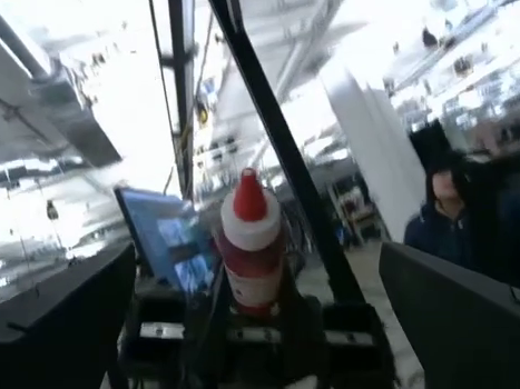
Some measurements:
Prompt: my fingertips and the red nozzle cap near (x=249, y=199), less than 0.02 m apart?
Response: No

